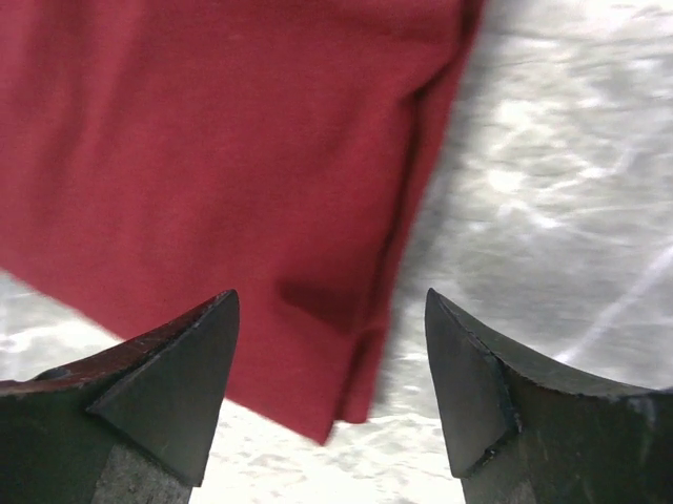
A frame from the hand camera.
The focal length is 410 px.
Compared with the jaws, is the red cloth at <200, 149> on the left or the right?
Left for the red cloth at <200, 149>.
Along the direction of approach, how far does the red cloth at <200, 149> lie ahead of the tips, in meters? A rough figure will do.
0.06 meters more.
